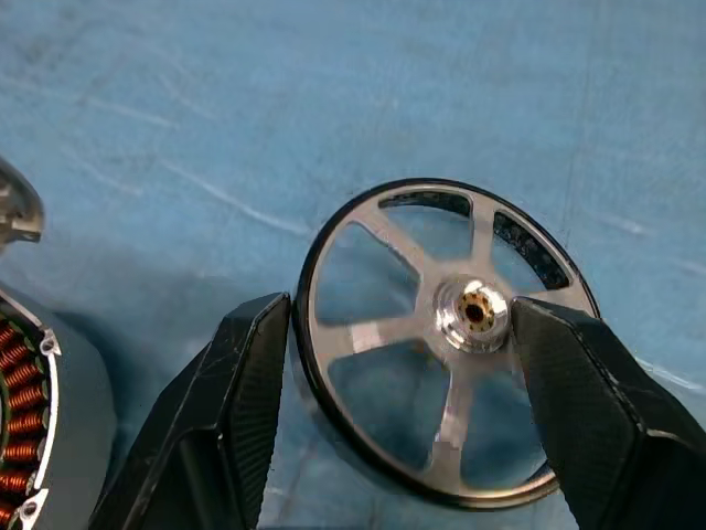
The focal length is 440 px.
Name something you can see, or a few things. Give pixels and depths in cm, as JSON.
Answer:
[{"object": "rotor", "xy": [447, 348], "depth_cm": 10.9}]

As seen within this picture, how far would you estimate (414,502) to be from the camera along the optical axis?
11.3 cm

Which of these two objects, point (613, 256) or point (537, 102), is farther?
point (537, 102)

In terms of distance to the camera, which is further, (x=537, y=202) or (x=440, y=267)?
(x=537, y=202)

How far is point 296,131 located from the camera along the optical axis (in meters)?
0.173

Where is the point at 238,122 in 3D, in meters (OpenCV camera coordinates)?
(-0.044, -0.058, 0.176)

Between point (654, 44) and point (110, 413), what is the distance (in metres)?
0.248

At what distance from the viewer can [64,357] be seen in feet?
0.342

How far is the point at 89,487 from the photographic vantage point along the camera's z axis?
10.7 cm

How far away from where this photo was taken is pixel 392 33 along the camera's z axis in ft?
0.640

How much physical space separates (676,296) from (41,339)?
0.184 metres

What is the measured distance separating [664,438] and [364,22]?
0.649 ft

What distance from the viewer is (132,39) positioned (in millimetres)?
199

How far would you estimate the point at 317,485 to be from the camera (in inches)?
4.64

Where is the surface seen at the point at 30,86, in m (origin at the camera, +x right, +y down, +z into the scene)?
(-0.137, -0.078, 0.188)

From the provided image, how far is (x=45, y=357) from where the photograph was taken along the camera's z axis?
10.8cm

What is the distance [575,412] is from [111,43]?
23.0 cm

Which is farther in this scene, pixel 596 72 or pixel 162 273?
pixel 596 72
